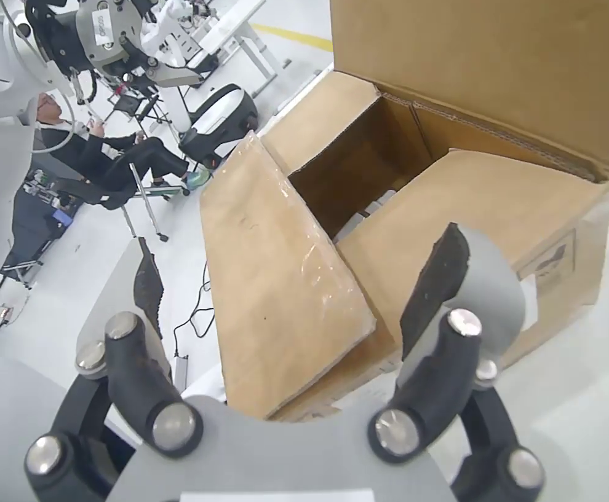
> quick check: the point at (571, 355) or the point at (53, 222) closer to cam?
the point at (571, 355)
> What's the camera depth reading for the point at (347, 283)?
approx. 168mm
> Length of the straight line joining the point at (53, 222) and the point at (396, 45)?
approx. 5428mm
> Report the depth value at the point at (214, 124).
approx. 2061mm
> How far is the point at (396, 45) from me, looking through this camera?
approx. 213mm
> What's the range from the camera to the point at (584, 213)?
approx. 130mm
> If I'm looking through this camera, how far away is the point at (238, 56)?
approx. 3707mm
